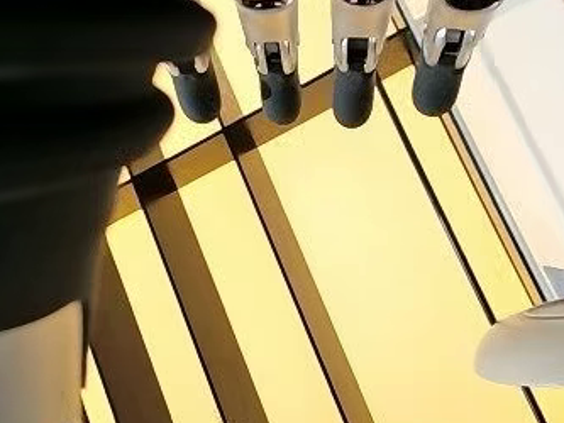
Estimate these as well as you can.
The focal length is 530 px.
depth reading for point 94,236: 6.4 cm.
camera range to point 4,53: 5.0 cm.
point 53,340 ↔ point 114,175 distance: 2.1 cm.
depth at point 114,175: 6.5 cm.
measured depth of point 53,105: 5.3 cm.
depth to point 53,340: 6.1 cm.
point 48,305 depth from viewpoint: 5.9 cm.
